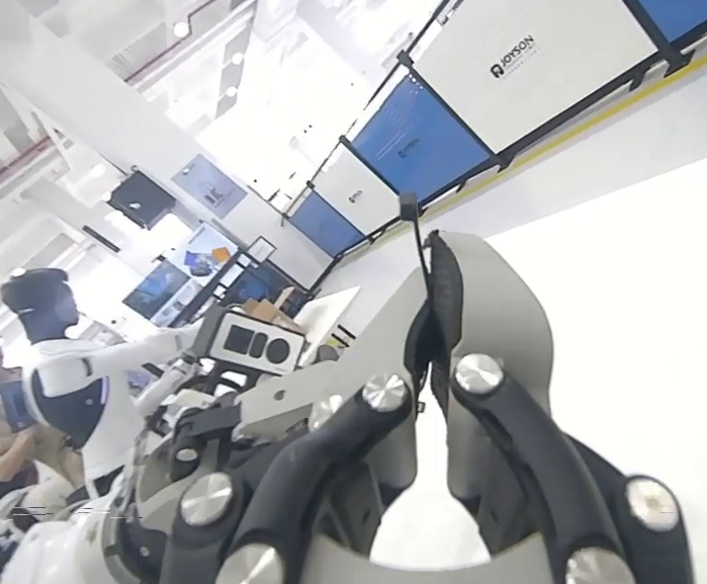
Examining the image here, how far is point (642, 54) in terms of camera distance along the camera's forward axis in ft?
5.389

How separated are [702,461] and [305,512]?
28.7 cm

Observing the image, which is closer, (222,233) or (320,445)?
(320,445)

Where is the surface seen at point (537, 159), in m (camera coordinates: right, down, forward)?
(0.996, -0.717, 2.234)

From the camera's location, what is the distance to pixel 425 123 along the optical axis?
266.7 centimetres

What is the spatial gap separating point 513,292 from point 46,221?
6024mm

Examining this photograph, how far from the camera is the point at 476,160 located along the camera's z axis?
264.5 centimetres

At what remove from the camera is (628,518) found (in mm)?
62

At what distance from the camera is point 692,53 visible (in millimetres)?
1534

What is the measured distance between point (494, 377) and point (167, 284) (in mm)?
4332

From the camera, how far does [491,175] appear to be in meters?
2.831

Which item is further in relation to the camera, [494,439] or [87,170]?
[87,170]

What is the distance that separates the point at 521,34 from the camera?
1921 mm

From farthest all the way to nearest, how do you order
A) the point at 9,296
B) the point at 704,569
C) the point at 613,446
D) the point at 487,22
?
the point at 487,22
the point at 9,296
the point at 613,446
the point at 704,569

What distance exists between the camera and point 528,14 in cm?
183.3

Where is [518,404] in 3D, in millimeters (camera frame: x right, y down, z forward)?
(30, 20, 78)

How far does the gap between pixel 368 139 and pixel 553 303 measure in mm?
2785

